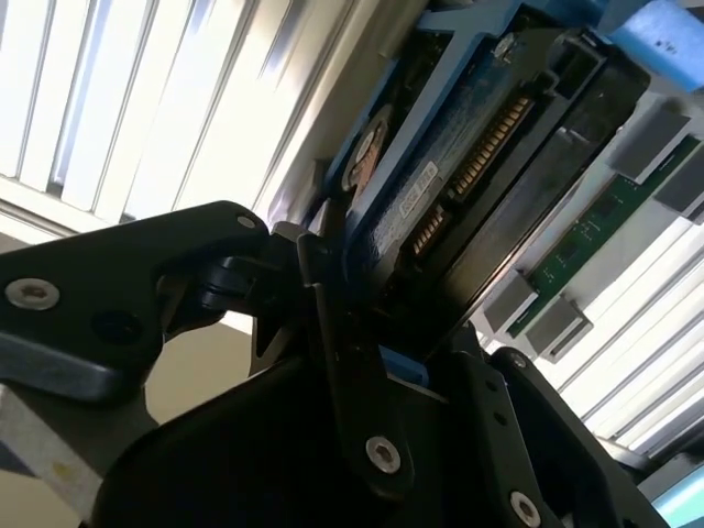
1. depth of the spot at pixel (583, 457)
Approx. 0.092 meters
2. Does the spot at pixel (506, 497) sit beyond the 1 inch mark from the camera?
Yep
